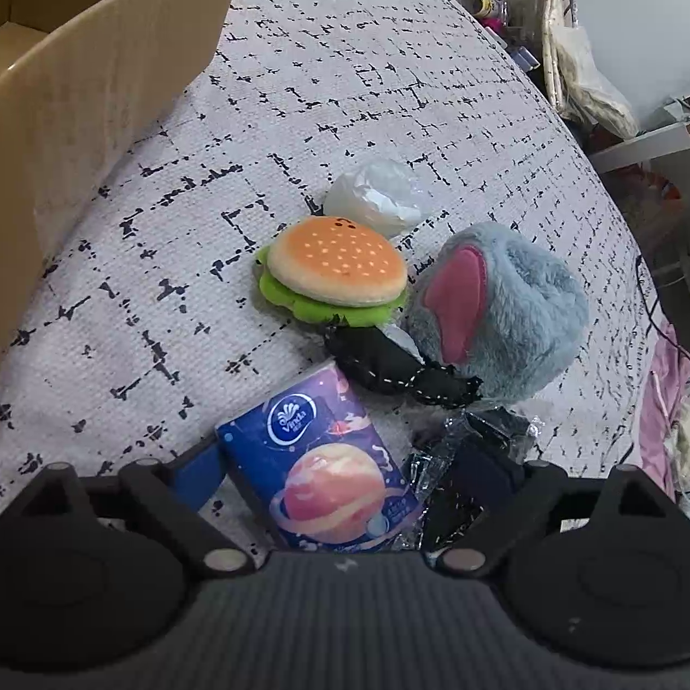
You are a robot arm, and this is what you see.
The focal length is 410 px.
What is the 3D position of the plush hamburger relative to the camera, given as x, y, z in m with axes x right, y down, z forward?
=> (-0.007, -0.029, 0.153)
